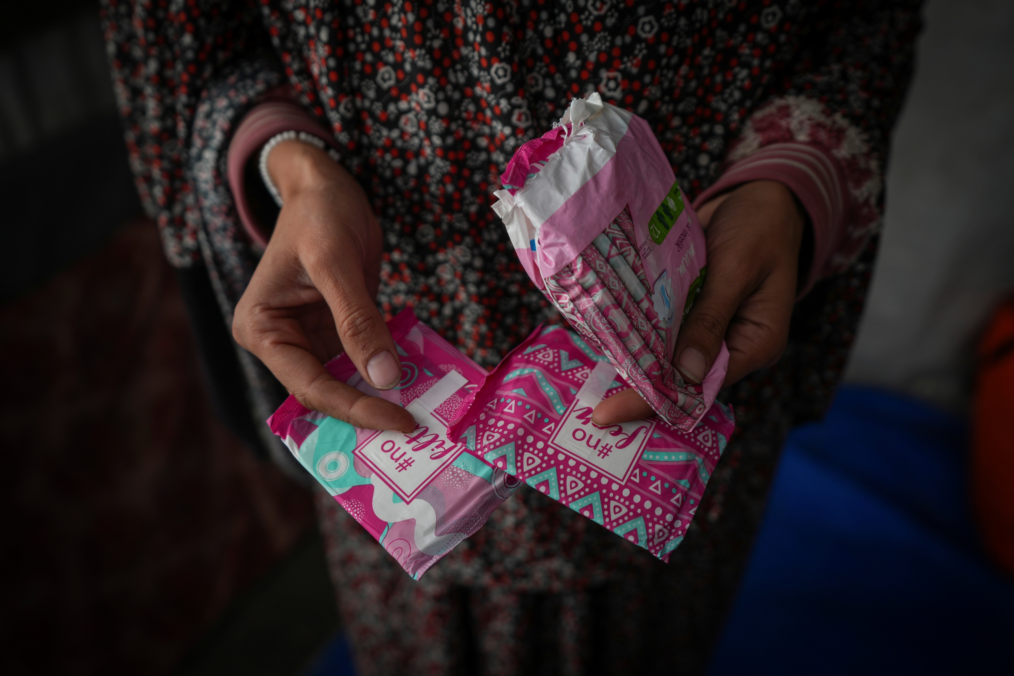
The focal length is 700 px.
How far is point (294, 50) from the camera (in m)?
0.432
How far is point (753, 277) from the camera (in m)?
0.369
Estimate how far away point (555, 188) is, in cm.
30.4
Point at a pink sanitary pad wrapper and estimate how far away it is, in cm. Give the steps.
Pixel: (611, 248)
Opposite edges: (560, 121), (690, 428)
Size in pixels = √((690 - 560)² + (428 - 121)²) = 333 px
Real size ≈ 15.4 cm
Depth = focal length × real size / size in pixels = 700 × 15.4 / 333 = 32.4 cm
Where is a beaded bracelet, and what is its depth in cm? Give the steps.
Pixel: (288, 138)
Opposite edges: (261, 176), (315, 136)
Size in pixels = √((315 - 261)² + (176 - 136)²) = 67 px
Real size ≈ 4.2 cm
Depth = focal length × real size / size in pixels = 700 × 4.2 / 67 = 43.9 cm
